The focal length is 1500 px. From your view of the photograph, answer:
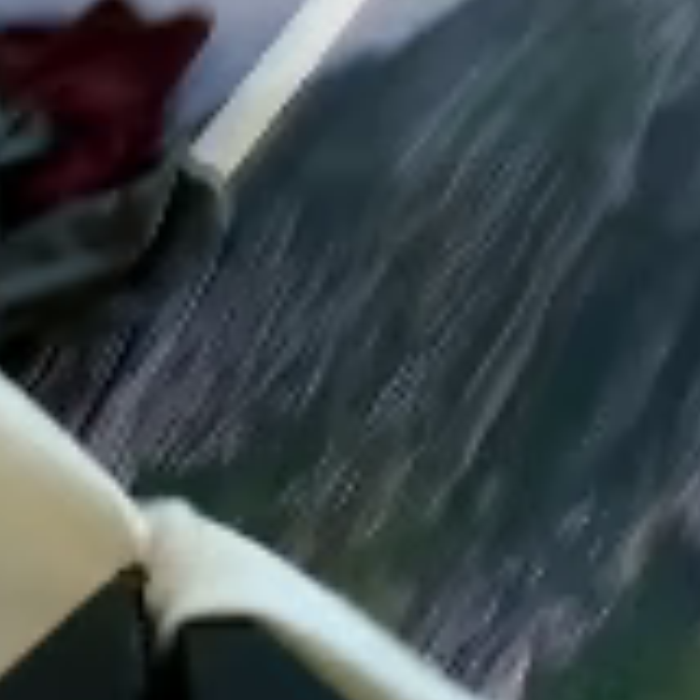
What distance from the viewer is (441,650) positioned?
74.0 cm

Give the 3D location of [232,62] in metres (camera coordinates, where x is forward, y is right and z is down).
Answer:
(1.097, -0.085, -0.208)

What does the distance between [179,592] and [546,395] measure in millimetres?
686

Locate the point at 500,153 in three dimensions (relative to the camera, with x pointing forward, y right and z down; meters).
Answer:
(0.960, 0.091, -0.121)

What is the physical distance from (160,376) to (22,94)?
0.253m

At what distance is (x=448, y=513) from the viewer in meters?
0.795

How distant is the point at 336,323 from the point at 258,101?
0.228m

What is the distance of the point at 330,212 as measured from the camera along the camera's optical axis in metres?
0.965

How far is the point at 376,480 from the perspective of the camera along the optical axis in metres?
0.819

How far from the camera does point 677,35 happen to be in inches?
38.88

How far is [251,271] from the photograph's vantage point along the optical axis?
0.949m

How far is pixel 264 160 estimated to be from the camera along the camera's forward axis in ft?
3.319

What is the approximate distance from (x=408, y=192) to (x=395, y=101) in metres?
0.090

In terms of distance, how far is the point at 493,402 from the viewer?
0.837 meters

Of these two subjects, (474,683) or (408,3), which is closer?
(474,683)

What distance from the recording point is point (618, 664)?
71.7cm

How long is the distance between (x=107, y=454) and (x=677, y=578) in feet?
1.078

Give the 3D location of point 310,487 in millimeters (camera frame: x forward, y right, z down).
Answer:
(826, -21, 75)

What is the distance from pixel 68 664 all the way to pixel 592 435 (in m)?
0.689
